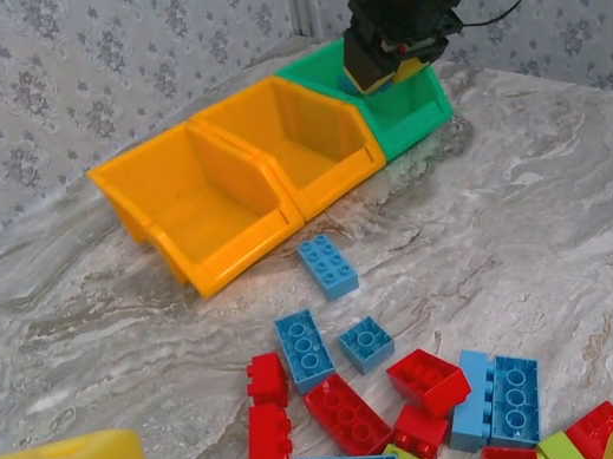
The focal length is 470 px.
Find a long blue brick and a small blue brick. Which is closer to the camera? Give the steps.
Long blue brick: at (470, 424), depth ≈ 30.3 cm
Small blue brick: at (331, 271), depth ≈ 41.3 cm
Depths: 30.3 < 41.3
Closer to the camera: long blue brick
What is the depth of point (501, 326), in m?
0.387
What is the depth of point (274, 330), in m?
0.404
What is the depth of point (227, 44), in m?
0.742
